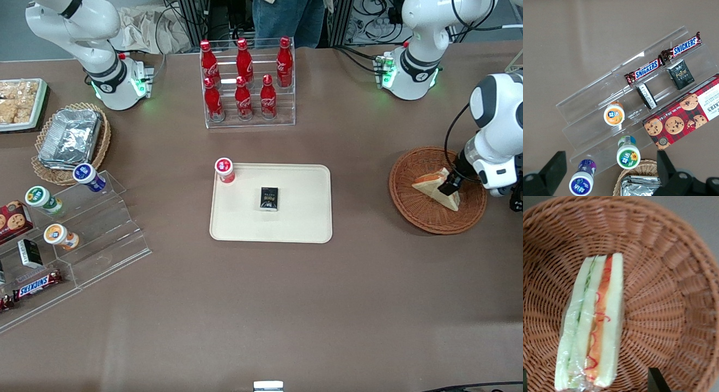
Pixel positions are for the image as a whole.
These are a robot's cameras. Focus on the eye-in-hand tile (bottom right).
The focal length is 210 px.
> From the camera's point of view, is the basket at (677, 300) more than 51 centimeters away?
no
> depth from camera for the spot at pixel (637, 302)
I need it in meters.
0.262
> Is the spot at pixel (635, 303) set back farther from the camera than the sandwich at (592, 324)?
yes
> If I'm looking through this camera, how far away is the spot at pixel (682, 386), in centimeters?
24.8
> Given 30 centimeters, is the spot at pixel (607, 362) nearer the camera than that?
yes
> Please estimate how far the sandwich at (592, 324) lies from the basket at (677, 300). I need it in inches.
4.9
